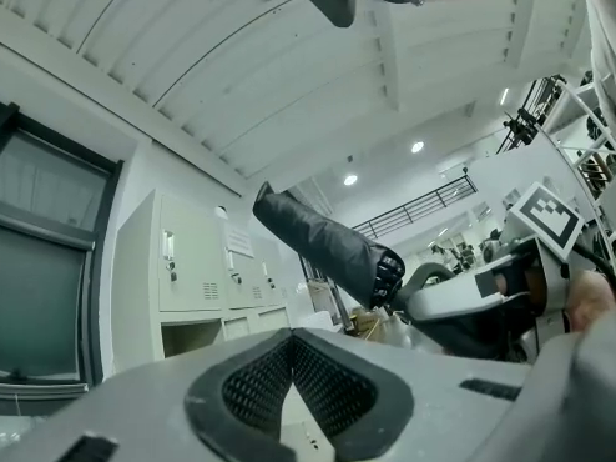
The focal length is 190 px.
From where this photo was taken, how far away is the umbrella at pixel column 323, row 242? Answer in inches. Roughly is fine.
8 in
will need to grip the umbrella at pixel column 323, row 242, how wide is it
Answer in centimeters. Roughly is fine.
6 cm
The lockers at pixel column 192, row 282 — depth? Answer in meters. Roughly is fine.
0.60 m
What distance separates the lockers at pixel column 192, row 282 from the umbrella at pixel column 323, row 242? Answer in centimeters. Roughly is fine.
56 cm
